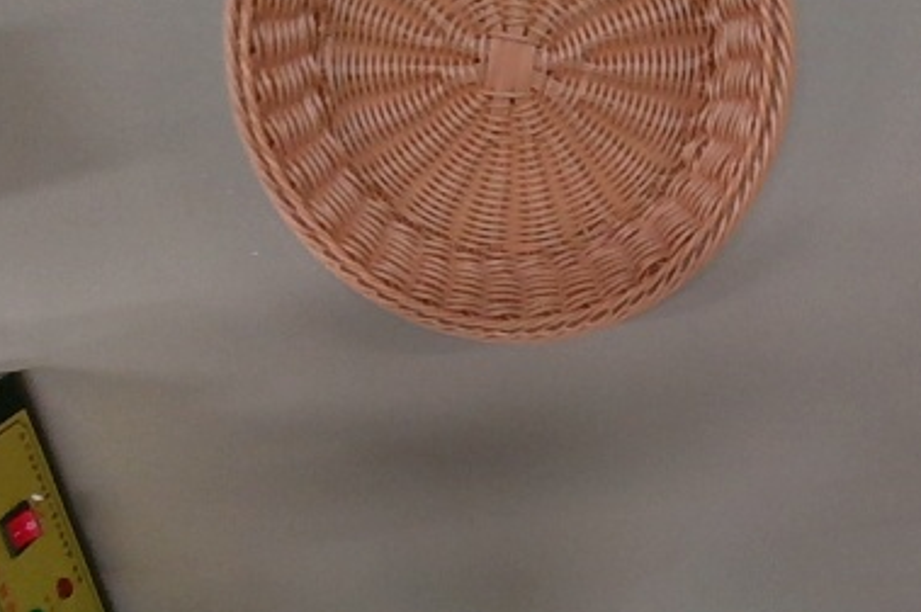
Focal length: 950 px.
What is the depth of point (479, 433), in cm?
62.4
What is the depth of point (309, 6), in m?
0.504
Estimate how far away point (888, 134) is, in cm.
55.1
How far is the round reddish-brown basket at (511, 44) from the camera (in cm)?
49.0
